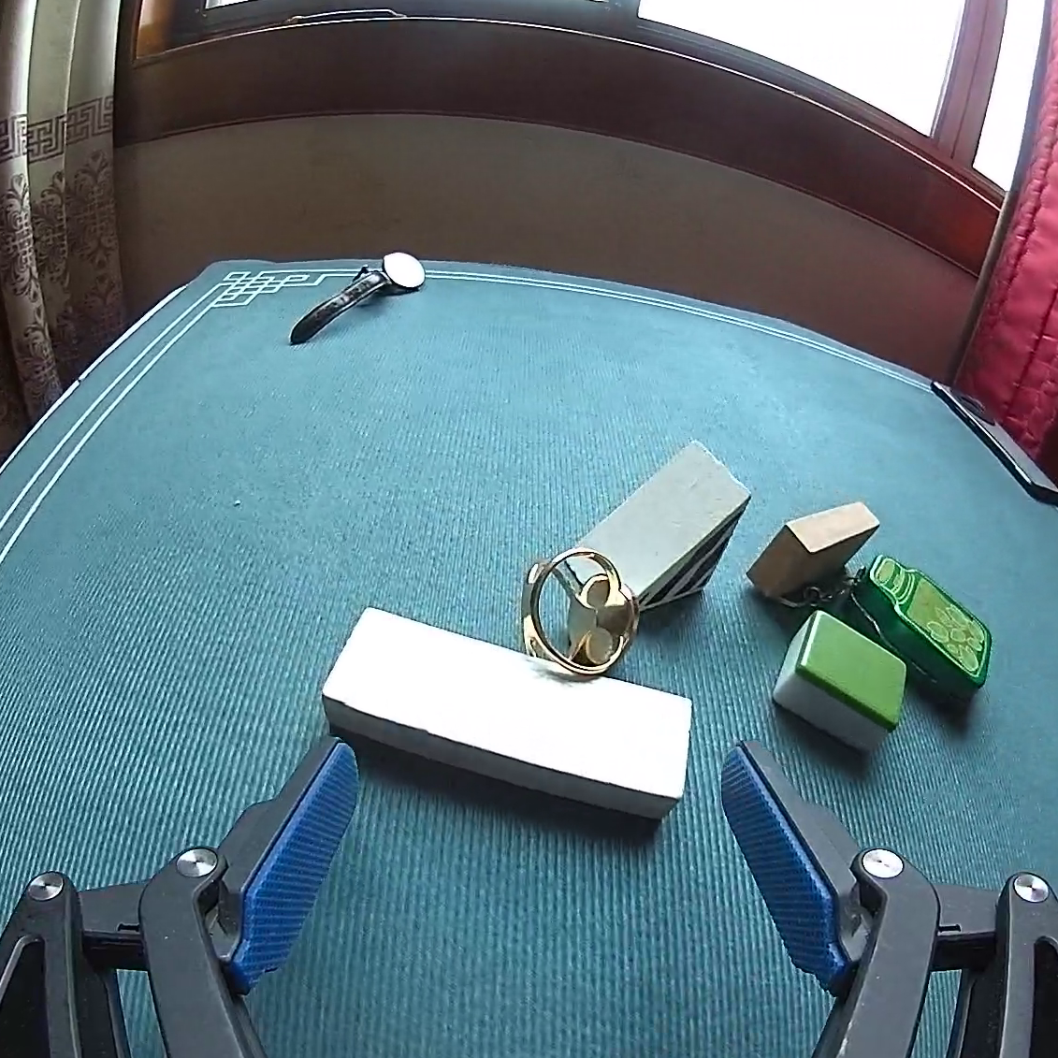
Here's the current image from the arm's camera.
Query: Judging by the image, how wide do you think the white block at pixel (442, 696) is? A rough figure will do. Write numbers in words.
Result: thirty-one millimetres
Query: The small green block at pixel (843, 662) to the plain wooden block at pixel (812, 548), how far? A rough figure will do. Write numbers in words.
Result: thirty-nine millimetres
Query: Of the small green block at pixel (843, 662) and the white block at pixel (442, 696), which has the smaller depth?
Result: the white block
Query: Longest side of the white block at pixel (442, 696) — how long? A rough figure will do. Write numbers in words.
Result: ninety millimetres
